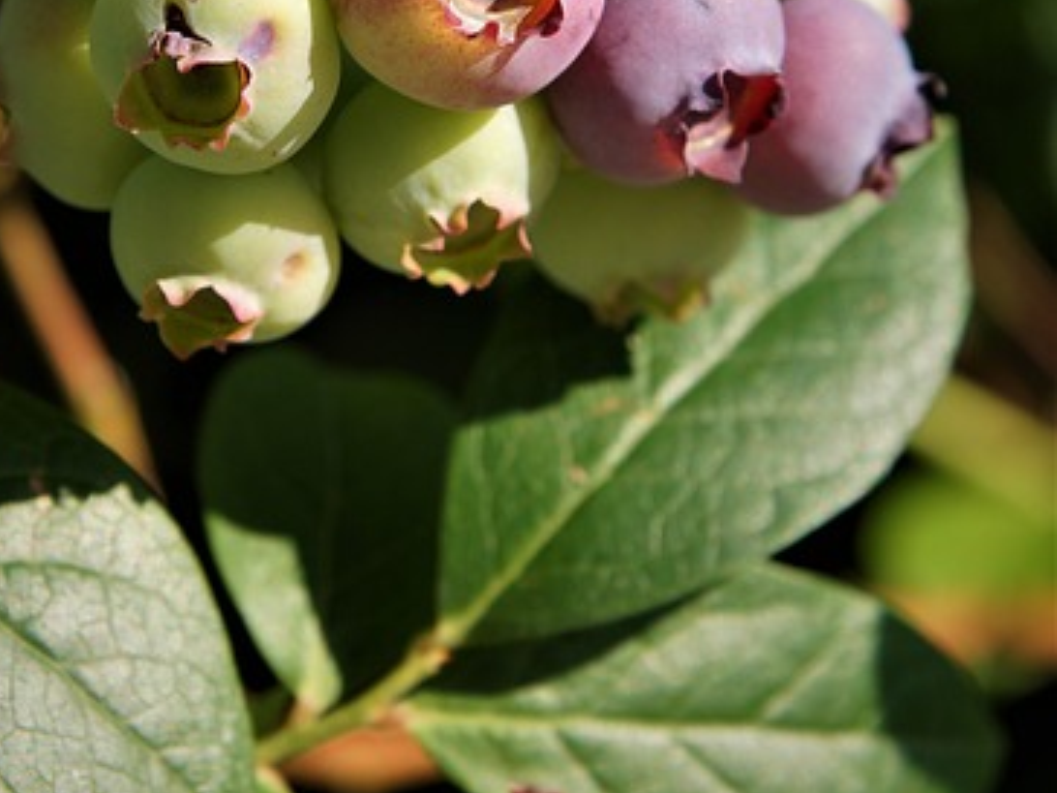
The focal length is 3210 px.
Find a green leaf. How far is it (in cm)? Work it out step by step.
Location: (736, 736)
Edge pixels: (410, 713), (997, 759)
Size in pixels = √((997 − 410)² + (759 − 713)²) = 589 px
True size ≈ 3.6 cm
Distance from the camera = focal length × true size / size in pixels = 3210 × 3.6 / 589 = 19.6 cm
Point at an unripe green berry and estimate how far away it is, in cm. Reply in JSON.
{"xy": [216, 50], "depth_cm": 15.0}
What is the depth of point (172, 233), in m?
0.157
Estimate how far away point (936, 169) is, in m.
0.203
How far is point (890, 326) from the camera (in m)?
0.196
